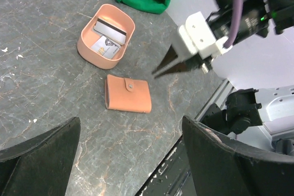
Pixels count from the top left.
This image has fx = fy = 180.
**Question:** Sideways adjustment for the credit cards located at (109, 35) (mm)?
**Answer:** 56 millimetres left

**Question:** Could you tell me how far to the left or right the card holder located at (128, 94) is from the fingers (mm)?
**Answer:** 6 millimetres left

**Question:** Looking at this frame, should the TCP go left to align with the pink oval tray located at (91, 57)? (Y/N)
**Answer:** Y

**Question:** How far in front of the end effector tip, along its axis, is the pink oval tray located at (91, 57) (mm)?
**Answer:** around 225 millimetres

**Question:** In the approach direction, what's the distance between the fingertips and the credit cards located at (109, 35) (mm)?
**Answer:** around 337 millimetres

**Question:** How far should I advance the hand so its fingertips are level with the card holder located at (128, 94) (mm)?
**Answer:** around 170 millimetres

